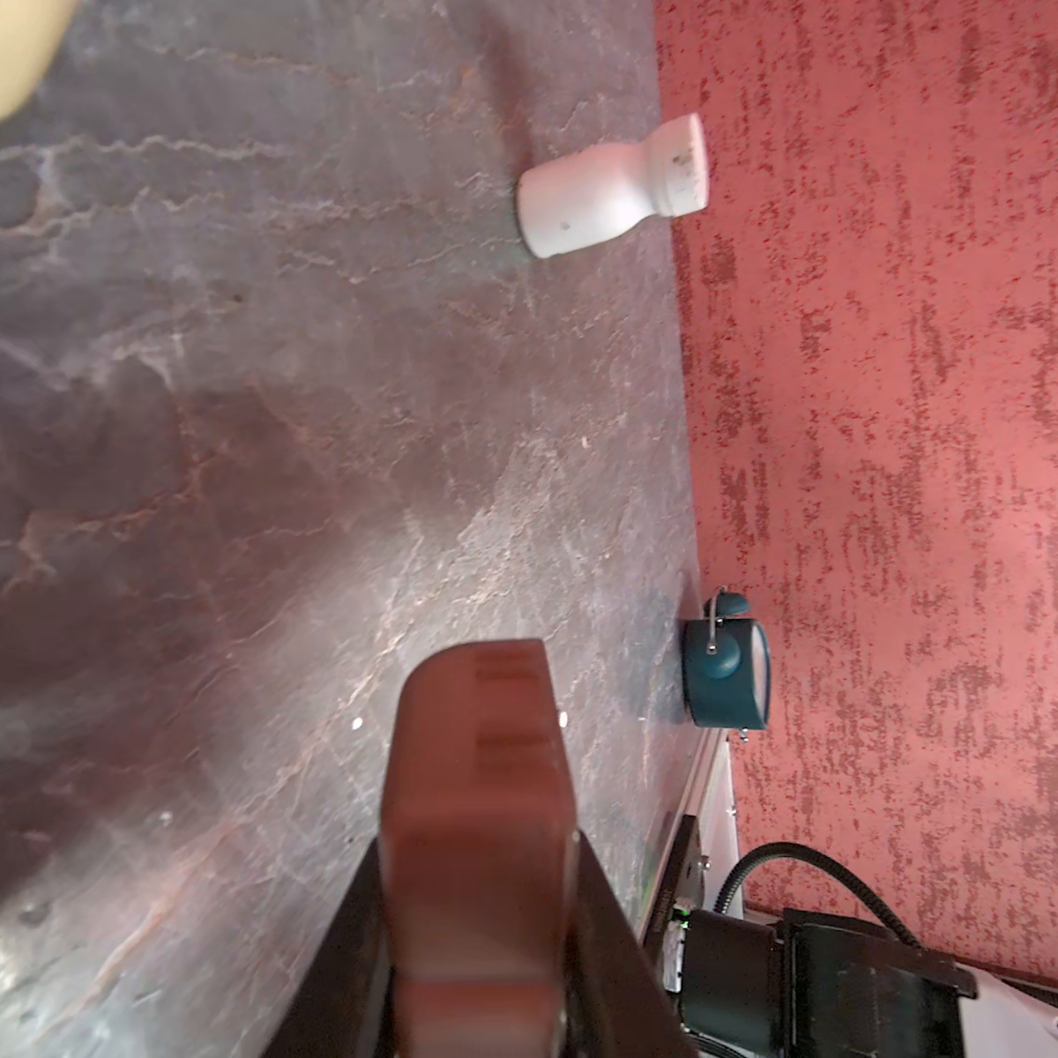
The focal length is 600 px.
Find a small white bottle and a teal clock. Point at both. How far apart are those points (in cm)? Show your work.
Small white bottle: at (584, 196), depth ≈ 24.3 cm
Teal clock: at (726, 648), depth ≈ 46.3 cm
Gap across the image ≈ 26.2 cm
Depth gap = 46.3 - 24.3 = 22.0 cm
Distance = sqrt(gap across the image^2 + depth gap^2) = sqrt(26.2^2 + 22.0^2) = 34.2 cm
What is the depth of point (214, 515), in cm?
12.6
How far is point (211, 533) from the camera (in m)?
0.124
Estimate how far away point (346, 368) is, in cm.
16.2
